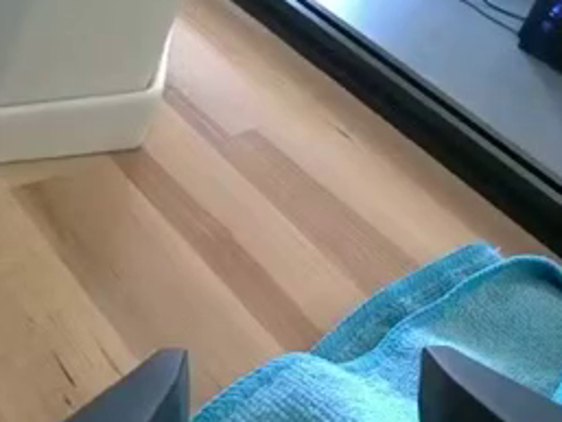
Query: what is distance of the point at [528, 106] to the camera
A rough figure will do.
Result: 251 cm
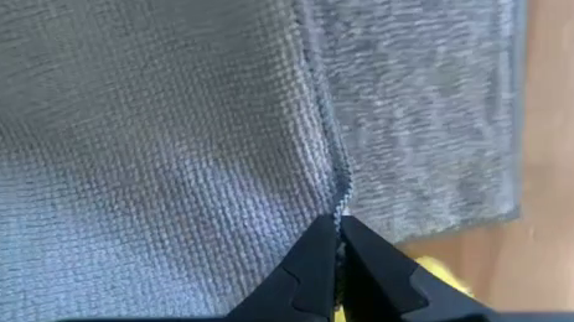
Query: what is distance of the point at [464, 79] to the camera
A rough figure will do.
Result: 13 cm
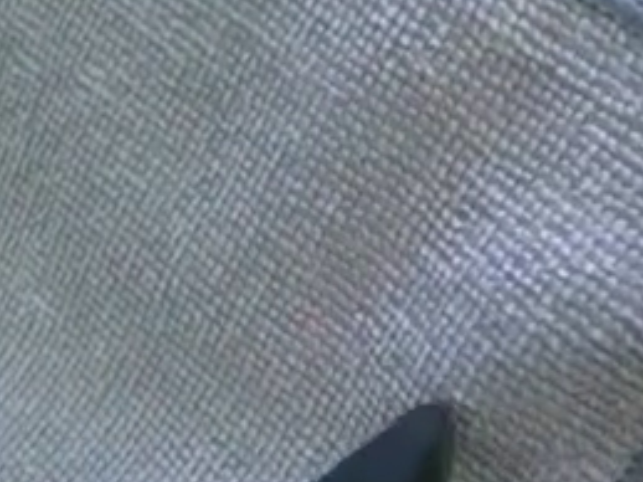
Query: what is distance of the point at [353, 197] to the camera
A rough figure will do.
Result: 11 cm
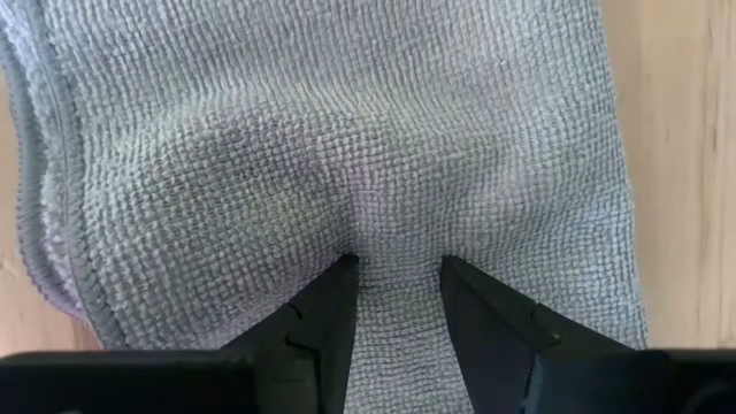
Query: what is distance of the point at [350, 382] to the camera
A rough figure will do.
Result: 11 cm
